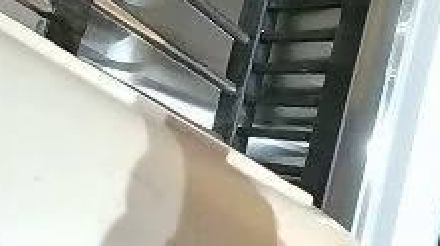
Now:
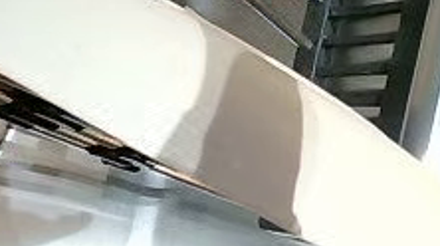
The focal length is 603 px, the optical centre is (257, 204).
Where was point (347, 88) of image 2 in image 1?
[287, 86]
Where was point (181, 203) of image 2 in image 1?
hidden
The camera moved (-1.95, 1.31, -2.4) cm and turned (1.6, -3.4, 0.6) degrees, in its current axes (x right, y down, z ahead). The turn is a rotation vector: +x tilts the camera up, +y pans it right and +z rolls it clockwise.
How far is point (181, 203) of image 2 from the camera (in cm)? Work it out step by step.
Same point in image 1: hidden, so can't triangulate
Depth: about 45.2 cm
